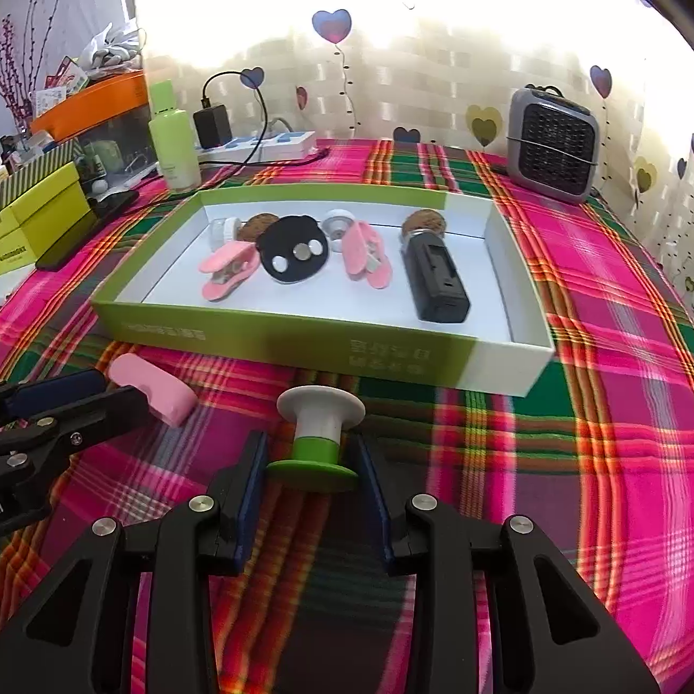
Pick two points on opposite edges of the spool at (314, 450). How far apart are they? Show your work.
Real span ≈ 3.8 cm
Edge pixels: (310, 491), (322, 386)
Span in the image = √((322 − 310)² + (491 − 386)²) = 106 px
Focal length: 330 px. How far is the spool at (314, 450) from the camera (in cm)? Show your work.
Depth = focal length × real span / span in the image = 330 × 3.8 / 106 = 11.8 cm
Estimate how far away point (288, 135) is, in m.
0.399
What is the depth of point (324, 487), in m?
0.109
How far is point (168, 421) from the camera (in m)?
0.130
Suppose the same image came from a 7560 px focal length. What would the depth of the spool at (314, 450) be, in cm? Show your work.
Depth = focal length × real span / span in the image = 7560 × 3.8 / 106 = 271.0 cm
